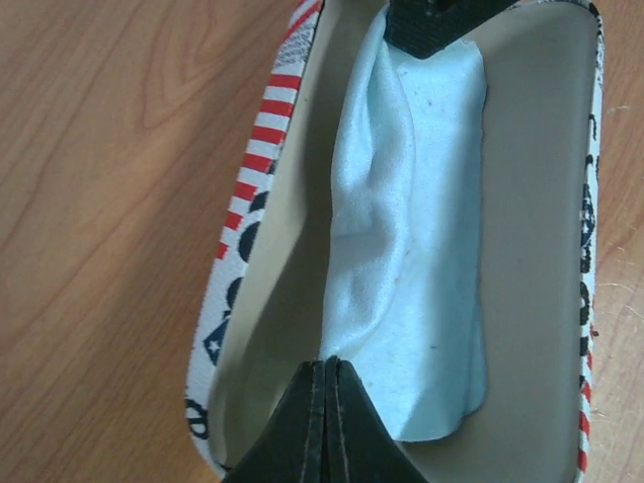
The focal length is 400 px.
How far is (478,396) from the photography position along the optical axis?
116mm

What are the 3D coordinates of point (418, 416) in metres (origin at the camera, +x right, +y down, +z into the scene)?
(0.029, 0.052, 0.117)

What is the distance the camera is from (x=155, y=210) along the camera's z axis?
144mm

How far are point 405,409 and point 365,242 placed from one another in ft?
0.172

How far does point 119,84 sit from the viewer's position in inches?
6.11

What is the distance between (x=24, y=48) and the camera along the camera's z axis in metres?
0.157

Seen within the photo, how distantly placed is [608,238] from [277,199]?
133 millimetres

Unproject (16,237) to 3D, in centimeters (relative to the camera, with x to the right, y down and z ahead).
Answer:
(-10.9, -0.1, 13.8)

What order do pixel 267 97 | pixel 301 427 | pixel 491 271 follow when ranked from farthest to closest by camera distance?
1. pixel 491 271
2. pixel 267 97
3. pixel 301 427

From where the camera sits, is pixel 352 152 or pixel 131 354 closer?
pixel 352 152

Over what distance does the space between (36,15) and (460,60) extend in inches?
6.69

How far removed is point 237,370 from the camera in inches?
3.59

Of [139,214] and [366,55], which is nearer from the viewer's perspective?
[366,55]

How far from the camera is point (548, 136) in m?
0.118

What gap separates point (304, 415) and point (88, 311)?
0.102 metres

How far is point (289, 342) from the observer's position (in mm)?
110

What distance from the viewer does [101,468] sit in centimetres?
12.3

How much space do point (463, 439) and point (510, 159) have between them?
87 millimetres

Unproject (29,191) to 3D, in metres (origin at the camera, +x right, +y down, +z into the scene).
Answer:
(-0.107, -0.018, 0.143)

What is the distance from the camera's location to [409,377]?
11.8cm

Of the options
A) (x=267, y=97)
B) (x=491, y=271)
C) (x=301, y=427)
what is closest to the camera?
(x=301, y=427)

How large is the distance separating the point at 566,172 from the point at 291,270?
3.20 inches
